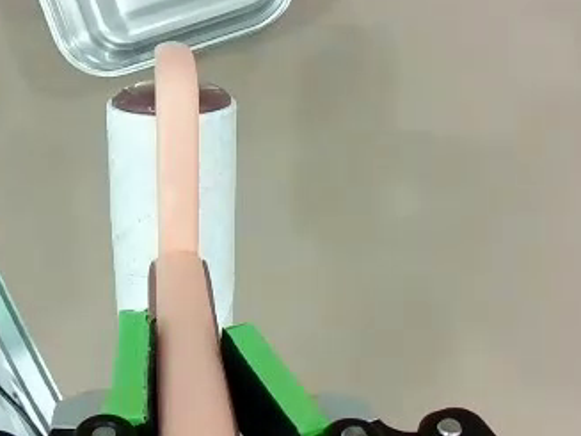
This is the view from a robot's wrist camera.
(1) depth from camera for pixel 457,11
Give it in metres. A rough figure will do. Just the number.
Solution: 0.37
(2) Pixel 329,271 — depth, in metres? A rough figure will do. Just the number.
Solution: 0.43
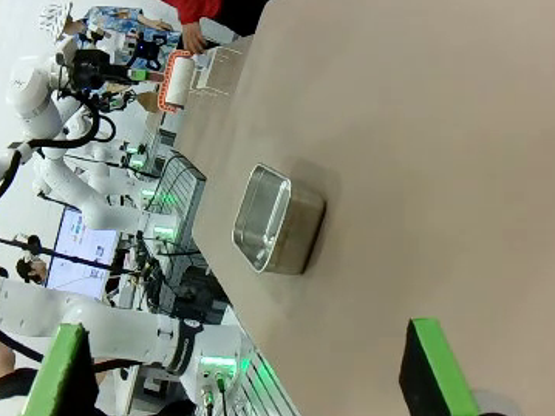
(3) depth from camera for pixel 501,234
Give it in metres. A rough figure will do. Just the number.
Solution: 0.41
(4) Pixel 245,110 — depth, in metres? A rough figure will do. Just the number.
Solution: 1.19
